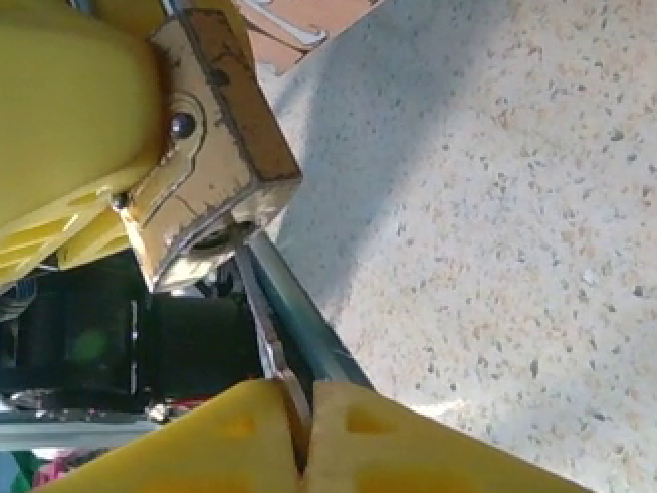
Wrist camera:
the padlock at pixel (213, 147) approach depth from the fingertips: 14 millimetres.
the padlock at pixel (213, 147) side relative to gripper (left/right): Left.
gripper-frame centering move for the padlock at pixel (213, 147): Left 11 millimetres, up 30 millimetres.
